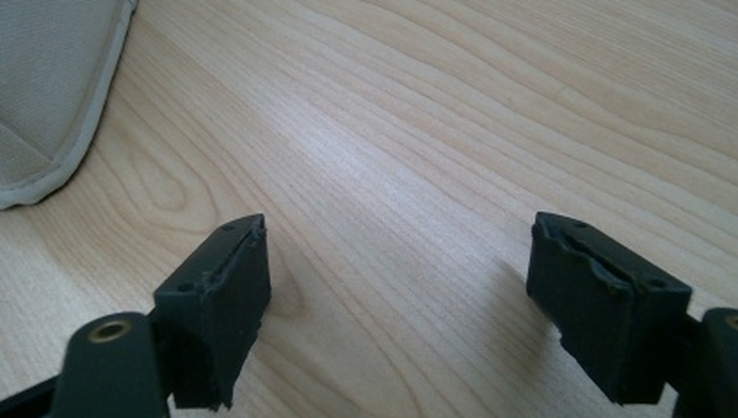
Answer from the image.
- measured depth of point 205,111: 13.6 cm
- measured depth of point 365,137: 13.1 cm
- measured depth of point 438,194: 12.0 cm
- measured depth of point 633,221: 11.5 cm
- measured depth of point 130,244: 11.0 cm
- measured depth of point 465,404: 9.0 cm
